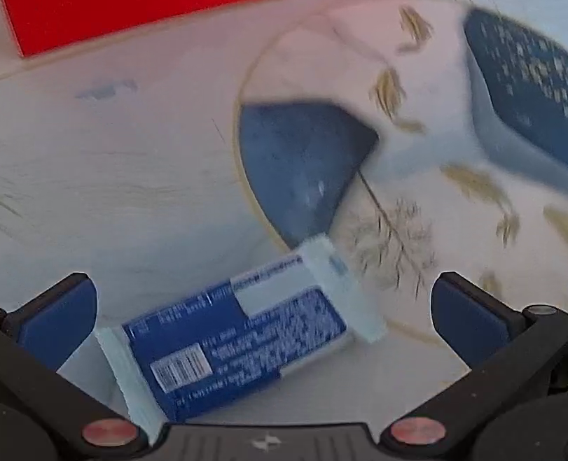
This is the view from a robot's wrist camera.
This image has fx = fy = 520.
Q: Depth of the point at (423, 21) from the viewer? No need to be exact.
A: Estimated at 0.31 metres.
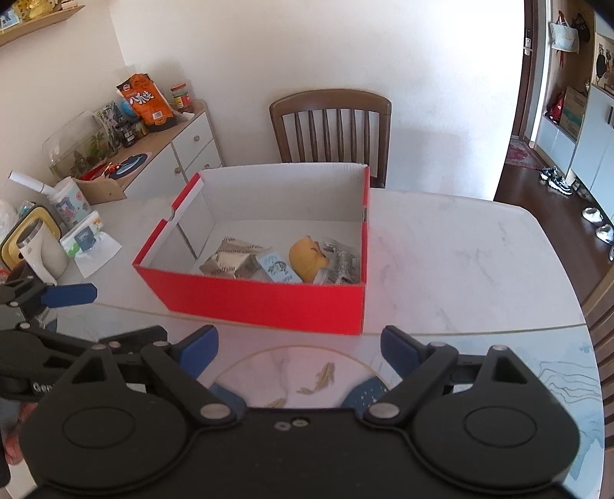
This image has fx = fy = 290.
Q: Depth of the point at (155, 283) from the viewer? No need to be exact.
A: Estimated at 0.30 metres.
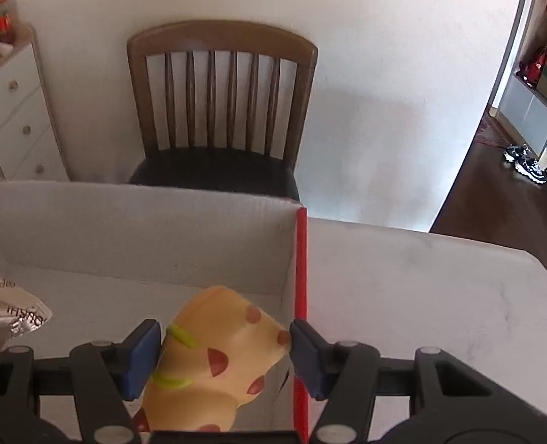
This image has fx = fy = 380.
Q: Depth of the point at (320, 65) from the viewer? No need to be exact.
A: Estimated at 0.88 metres.
